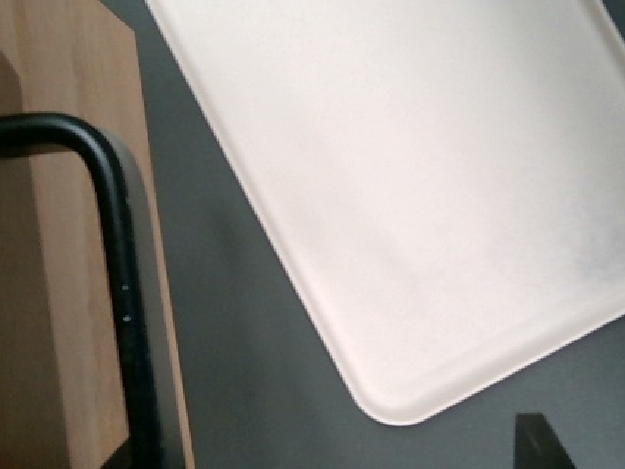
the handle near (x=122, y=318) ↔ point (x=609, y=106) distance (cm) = 35
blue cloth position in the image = not in this picture
